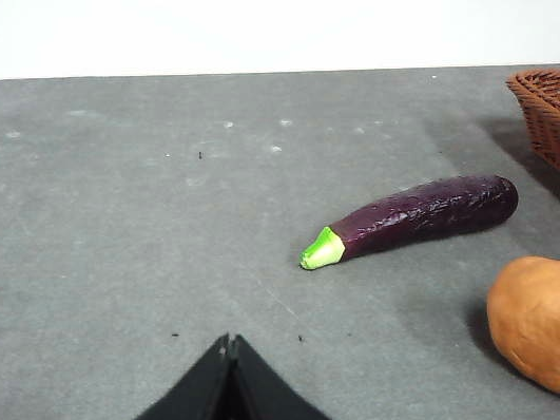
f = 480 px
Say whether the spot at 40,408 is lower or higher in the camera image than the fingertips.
lower

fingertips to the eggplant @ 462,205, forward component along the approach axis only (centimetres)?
21 cm

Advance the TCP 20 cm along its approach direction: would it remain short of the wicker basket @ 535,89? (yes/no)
yes

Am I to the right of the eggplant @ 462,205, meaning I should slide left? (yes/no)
no

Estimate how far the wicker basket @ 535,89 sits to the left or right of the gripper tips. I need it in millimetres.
266 mm to the right

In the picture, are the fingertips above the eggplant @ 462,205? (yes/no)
no

